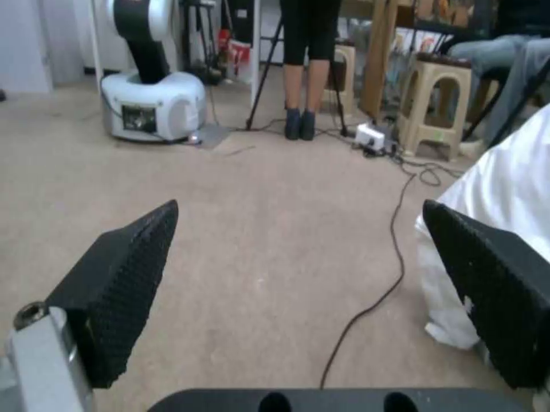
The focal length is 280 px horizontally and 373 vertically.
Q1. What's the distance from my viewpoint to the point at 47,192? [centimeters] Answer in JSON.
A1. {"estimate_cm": 103.5}

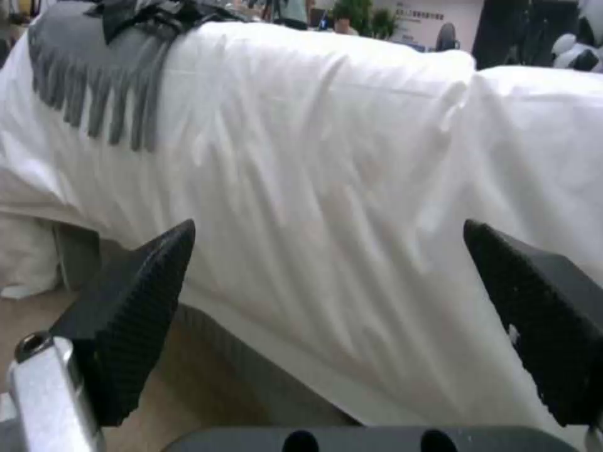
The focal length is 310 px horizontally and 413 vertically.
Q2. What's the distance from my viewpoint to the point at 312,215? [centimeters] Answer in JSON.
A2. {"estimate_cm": 34.1}

